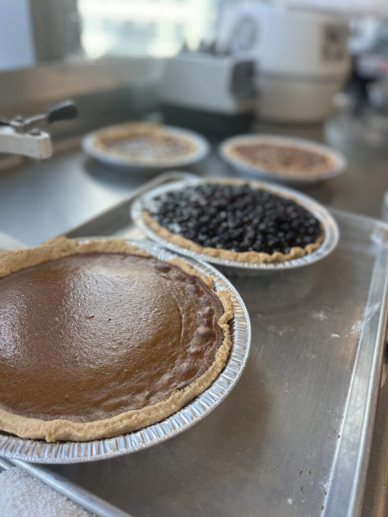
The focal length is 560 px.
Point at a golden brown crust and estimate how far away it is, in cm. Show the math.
Location: (228, 252)
Edge pixels: (145, 222), (314, 251)
Span in the image = √((314 − 145)² + (251 − 222)²) = 171 px
Physical span ≈ 19.9 cm
Distance = focal length × physical span / span in the image = 560 × 19.9 / 171 = 65.2 cm
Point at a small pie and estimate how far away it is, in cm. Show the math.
Location: (235, 222)
Edge pixels: (144, 210), (322, 235)
Span in the image = √((322 − 144)² + (235 − 210)²) = 180 px
Physical span ≈ 22.5 cm
Distance = focal length × physical span / span in the image = 560 × 22.5 / 180 = 70.0 cm
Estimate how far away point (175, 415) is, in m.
0.471
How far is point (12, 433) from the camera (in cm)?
45.0
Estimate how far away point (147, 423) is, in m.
0.464
